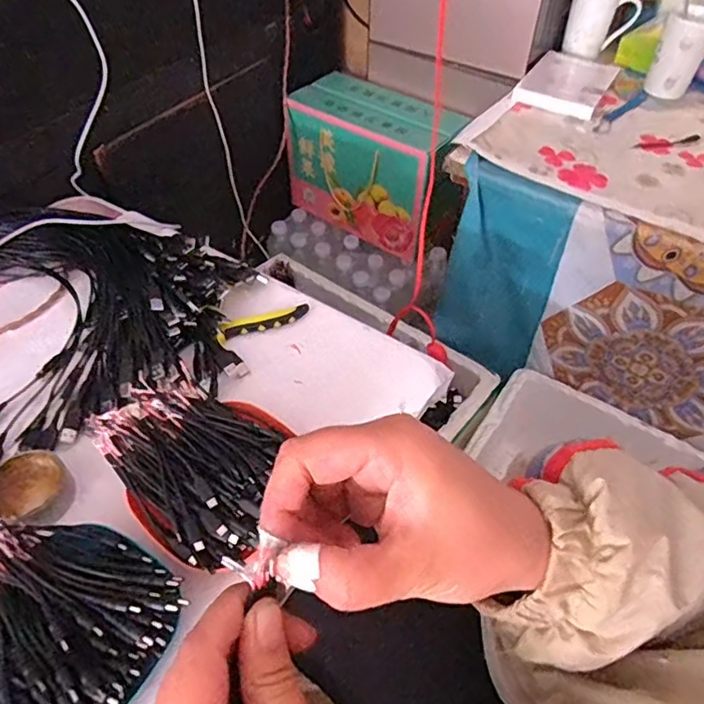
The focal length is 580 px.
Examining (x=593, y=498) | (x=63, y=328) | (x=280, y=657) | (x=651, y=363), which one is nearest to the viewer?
(x=280, y=657)

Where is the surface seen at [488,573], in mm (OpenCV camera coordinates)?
(55, 89, 233)

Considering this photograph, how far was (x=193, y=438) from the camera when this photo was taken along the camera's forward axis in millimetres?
475

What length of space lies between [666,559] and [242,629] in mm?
179

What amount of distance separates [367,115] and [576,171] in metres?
0.401

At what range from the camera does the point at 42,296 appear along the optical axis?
2.166 feet

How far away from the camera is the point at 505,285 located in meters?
0.900

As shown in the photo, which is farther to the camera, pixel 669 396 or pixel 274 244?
pixel 274 244

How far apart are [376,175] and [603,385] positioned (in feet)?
1.756

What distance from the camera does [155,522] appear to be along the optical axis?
45.3cm

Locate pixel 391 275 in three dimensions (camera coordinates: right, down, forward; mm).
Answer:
(77, -148, 1117)

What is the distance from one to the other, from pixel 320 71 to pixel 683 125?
25.12 inches

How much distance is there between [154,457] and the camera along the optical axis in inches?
18.58

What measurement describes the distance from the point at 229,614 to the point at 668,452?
834mm

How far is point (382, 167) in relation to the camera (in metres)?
1.033

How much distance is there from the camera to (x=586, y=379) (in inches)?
36.49

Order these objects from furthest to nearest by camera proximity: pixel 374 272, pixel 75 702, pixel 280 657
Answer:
pixel 374 272 → pixel 75 702 → pixel 280 657

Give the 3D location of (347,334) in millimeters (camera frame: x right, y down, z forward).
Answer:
(-5, -19, 620)

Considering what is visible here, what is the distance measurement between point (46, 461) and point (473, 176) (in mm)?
627

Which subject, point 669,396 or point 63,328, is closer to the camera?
point 63,328

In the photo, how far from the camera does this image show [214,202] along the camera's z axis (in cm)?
105.1

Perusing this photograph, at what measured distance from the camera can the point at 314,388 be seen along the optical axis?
579 millimetres

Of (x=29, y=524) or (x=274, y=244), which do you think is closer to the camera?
(x=29, y=524)
